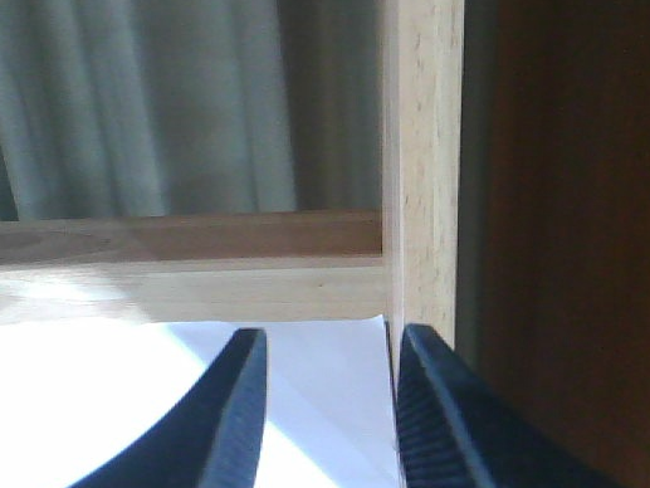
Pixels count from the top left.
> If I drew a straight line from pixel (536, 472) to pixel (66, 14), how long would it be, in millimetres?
578 mm
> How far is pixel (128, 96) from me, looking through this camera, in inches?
23.0 in
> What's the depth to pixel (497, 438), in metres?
0.077 m
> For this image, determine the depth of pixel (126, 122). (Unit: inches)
23.6 in
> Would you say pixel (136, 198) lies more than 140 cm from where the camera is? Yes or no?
no
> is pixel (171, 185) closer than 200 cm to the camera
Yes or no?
yes
